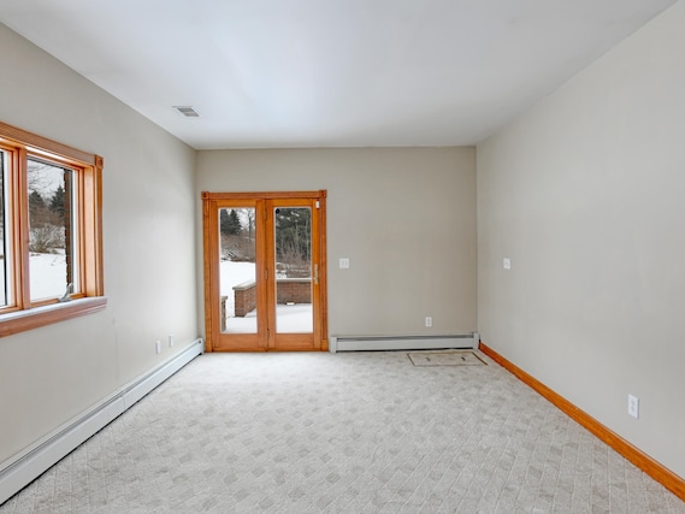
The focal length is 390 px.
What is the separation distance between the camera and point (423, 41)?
2429mm

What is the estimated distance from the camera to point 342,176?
198 inches

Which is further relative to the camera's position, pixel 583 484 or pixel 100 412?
pixel 100 412

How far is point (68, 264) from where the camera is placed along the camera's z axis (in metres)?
2.94

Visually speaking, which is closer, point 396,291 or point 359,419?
point 359,419

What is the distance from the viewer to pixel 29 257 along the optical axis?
2.49 m

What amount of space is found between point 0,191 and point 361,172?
3.62 m

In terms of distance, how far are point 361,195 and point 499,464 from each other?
3433 millimetres

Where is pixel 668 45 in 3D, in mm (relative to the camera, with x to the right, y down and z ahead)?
(1808, -1174, 2136)

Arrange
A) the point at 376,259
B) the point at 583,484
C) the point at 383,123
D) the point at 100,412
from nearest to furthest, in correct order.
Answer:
1. the point at 583,484
2. the point at 100,412
3. the point at 383,123
4. the point at 376,259

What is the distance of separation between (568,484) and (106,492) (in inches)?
104

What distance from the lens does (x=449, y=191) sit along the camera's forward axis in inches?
199

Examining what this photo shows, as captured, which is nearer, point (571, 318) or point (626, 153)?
point (626, 153)

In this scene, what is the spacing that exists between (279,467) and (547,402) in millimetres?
2353

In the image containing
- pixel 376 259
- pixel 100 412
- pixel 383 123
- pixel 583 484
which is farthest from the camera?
pixel 376 259

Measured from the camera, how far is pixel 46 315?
2.50 m

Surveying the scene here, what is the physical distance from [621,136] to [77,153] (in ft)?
12.4

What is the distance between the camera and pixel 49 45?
96.9 inches

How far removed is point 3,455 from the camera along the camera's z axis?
219 cm

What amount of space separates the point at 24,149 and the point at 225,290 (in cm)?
297

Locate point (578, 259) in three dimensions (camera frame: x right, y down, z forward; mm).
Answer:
(1832, 18, 2999)

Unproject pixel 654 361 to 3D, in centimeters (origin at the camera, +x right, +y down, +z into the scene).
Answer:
(186, 62, 230)

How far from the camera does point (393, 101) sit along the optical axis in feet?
11.3
